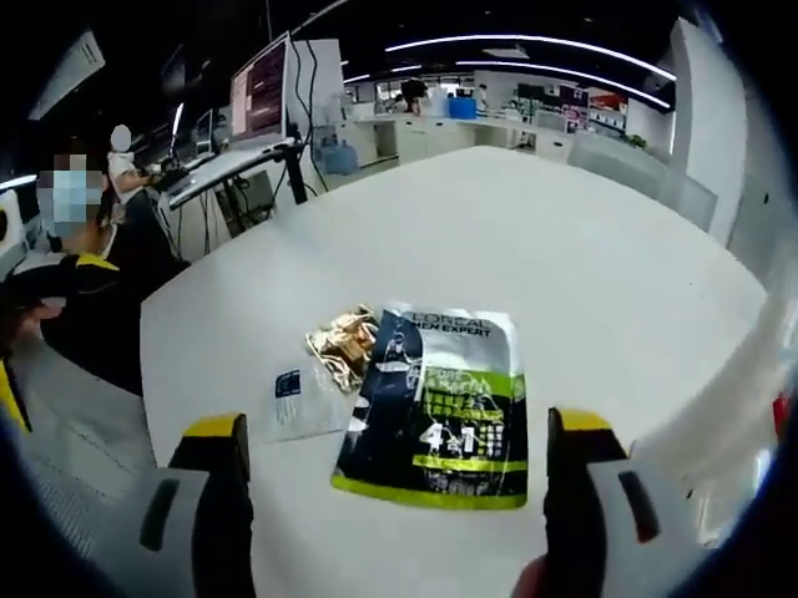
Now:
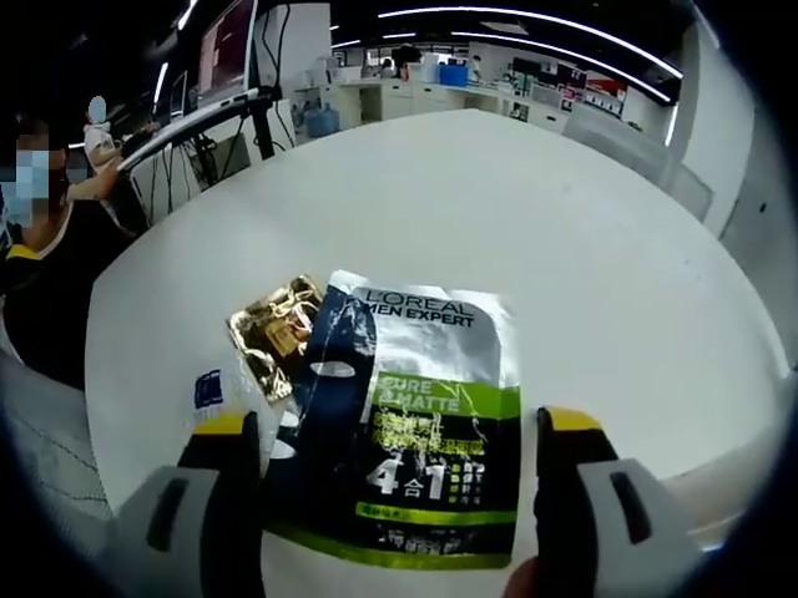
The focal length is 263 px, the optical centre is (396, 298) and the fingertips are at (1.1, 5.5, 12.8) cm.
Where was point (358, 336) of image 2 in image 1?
[409, 344]
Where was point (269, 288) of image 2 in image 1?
[336, 313]
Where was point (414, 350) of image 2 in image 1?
[449, 352]
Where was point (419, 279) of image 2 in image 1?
[449, 304]
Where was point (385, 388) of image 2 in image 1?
[431, 377]
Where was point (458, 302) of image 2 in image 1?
[478, 319]
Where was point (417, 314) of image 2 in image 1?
[449, 328]
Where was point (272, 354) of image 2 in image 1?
[344, 359]
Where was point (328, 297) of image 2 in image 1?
[384, 318]
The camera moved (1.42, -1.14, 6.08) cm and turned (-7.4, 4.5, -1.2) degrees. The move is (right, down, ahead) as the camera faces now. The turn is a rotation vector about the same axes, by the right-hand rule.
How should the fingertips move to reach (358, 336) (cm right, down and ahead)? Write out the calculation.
In image 1: (409, 344)
Lens distortion: small
With the camera's turn undone = (409, 344) rotated by (7.4, -4.5, 1.2) degrees = (388, 310)
Parallax in x = 388 - 358 = 30 px
Pixels from centre = 388 - 396 = -8 px
Depth = (focal length * move right - pixels from centre * move ahead) / parallax = (263 * 1.42 - (-8) * 6.08) / 30 = (373.46 - (-48.64)) / 30 = 422.1 / 30 = 14.1 cm
Right of the camera = (x - centre x) * depth / focal length = (358 - 396) * 14.1 / 263 = -2.0 cm
Down from the camera = (y - centre y) * depth / focal length = (336 - 298) * 14.1 / 263 = 2.0 cm
From the fingertips = (right, down, depth) - fingertips = (-2.0, 2.0, 14.1) - (1.1, 5.5, 12.8) = (-3.1, -3.5, 1.3) cm
Between the fingers? no
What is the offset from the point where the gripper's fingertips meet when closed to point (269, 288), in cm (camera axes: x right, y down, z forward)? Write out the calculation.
In image 1: (336, 313)
Lens distortion: too large to triangulate
Depth by eye ≈ 17.2 cm
Right of the camera ≈ -9.0 cm
Down from the camera ≈ -0.7 cm
From the fingertips = (right, down, depth) - fingertips = (-9.0, -0.7, 17.2) - (1.1, 5.5, 12.8) = (-10.1, -6.2, 4.4) cm
Between the fingers? no
